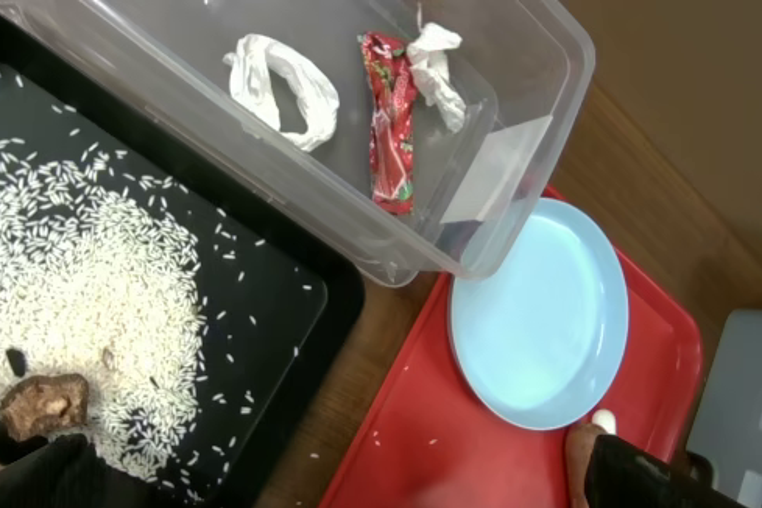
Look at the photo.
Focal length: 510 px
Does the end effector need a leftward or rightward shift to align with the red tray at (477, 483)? From what I can see, right.
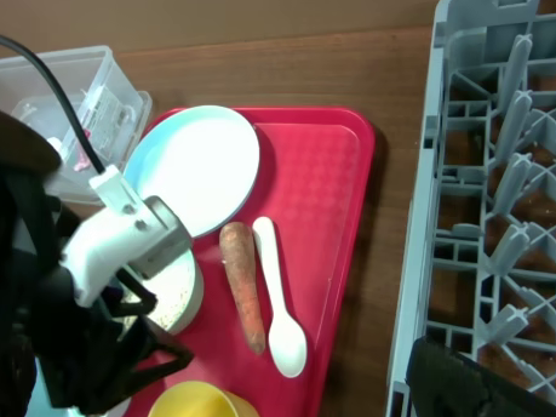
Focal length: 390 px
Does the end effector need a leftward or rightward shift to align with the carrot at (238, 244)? From what I can see, right.
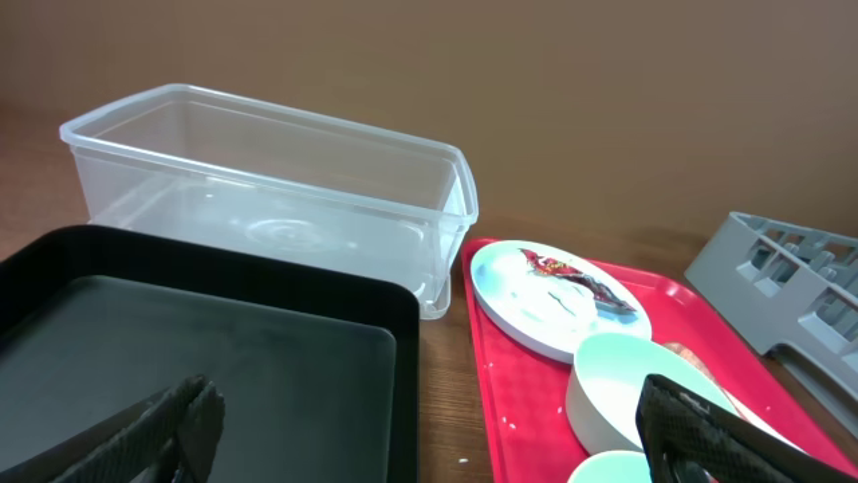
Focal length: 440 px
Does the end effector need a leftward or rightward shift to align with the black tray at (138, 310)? From what I can see, left.
